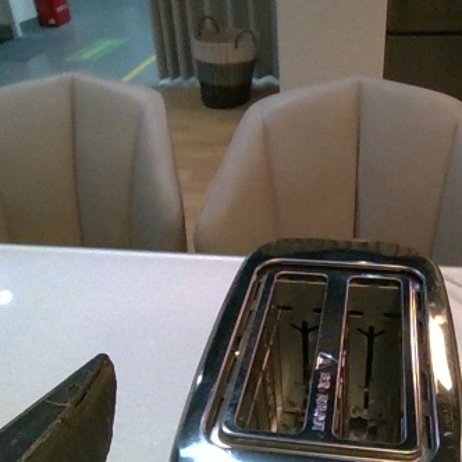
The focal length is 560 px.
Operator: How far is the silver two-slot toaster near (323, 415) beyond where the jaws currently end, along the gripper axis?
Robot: 13.7 centimetres ahead.
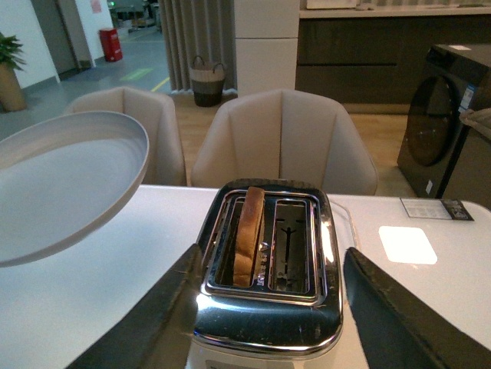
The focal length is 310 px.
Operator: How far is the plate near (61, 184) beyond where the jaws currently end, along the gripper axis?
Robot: 20.7 centimetres ahead.
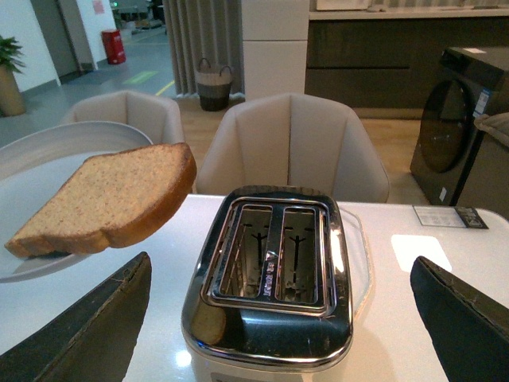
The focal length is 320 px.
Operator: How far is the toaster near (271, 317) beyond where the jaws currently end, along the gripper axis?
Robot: 10.5 centimetres ahead.
